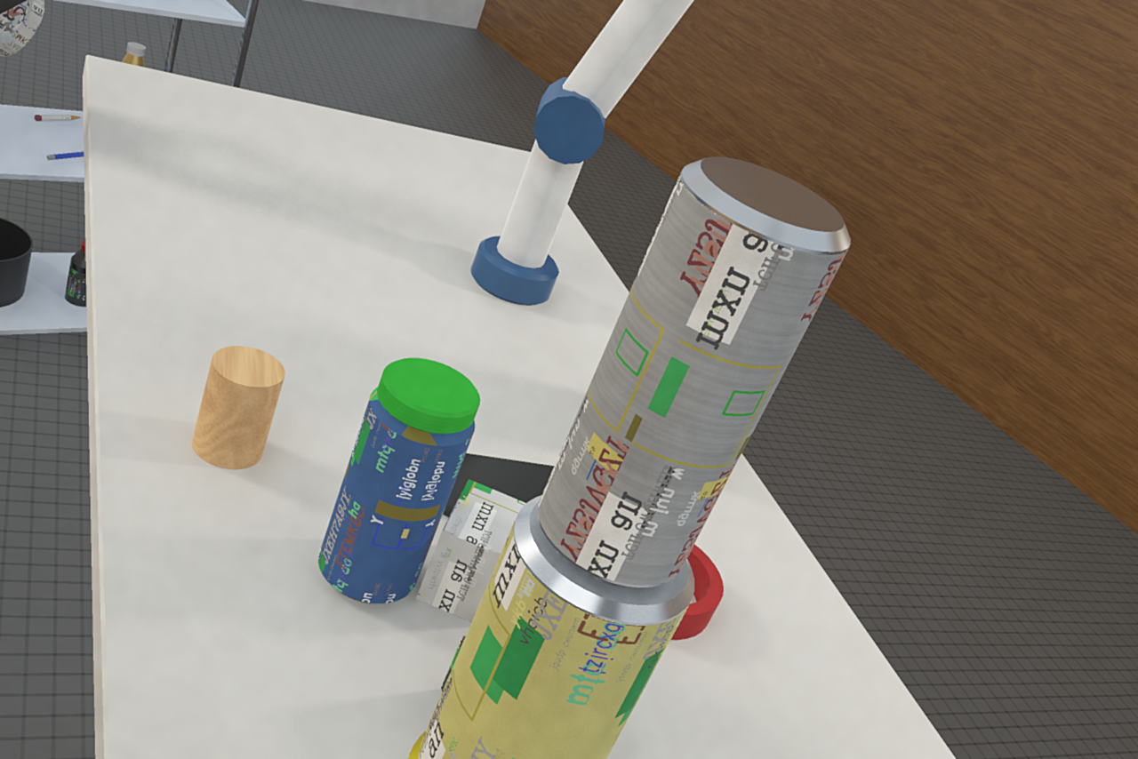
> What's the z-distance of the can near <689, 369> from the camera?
340 millimeters
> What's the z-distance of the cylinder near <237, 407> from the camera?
765 millimeters
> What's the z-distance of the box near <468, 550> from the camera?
723 millimeters
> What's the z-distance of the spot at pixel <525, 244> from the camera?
1136 millimeters
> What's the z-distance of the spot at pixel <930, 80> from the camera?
3241 millimeters
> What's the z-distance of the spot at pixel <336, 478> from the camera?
822 millimeters
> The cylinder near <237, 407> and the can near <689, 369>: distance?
493 millimeters
